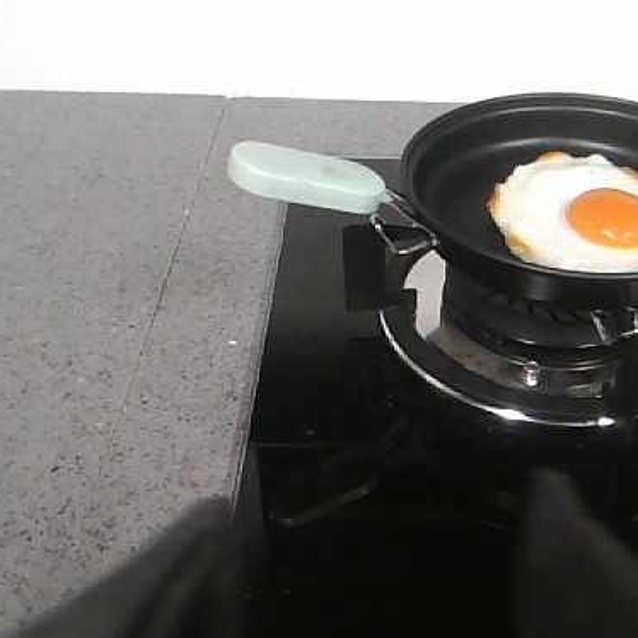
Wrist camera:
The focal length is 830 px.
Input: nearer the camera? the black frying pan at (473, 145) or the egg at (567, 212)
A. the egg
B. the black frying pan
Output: A. the egg
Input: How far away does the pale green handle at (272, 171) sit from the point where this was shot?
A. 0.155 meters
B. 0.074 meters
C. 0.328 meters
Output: C. 0.328 meters
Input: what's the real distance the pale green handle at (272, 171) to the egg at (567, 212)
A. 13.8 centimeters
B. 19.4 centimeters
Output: A. 13.8 centimeters
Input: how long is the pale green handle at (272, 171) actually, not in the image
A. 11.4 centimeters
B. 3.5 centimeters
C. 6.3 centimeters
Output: C. 6.3 centimeters
